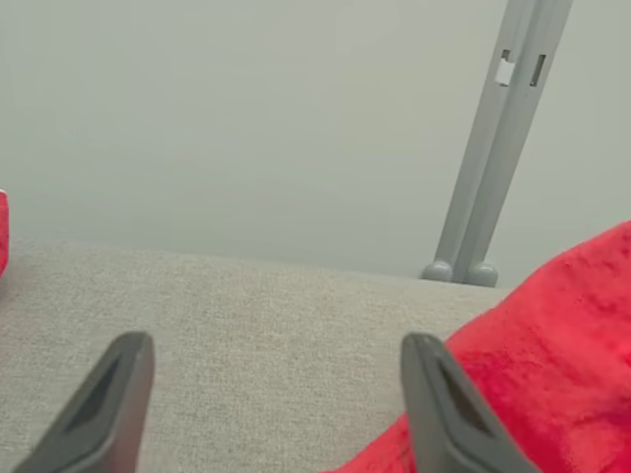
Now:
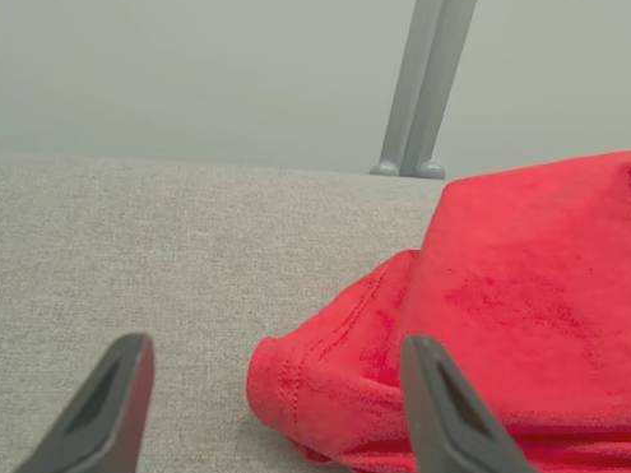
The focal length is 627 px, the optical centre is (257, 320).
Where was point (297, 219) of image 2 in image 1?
[365, 326]
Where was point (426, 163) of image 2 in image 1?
[479, 264]
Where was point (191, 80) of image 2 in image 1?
[260, 179]
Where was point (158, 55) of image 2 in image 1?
[232, 155]
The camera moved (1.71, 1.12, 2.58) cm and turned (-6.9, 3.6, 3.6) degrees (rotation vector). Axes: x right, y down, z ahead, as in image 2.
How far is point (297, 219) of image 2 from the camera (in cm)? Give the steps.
Same point in image 1: (365, 326)
Lens distortion: small
Corrected for the turn = (365, 326) rotated by (6.9, -3.6, -3.6) degrees = (323, 245)
Shift in x = 323 − 297 = 26 px
Pixels from centre = 323 − 257 = 66 px
Depth = (focal length × move right − pixels from centre × move ahead) / shift = (627 × 1.71 − 66 × 2.58) / 26 = (1072.17 − 170.28) / 26 = 901.89 / 26 = 34.7 cm
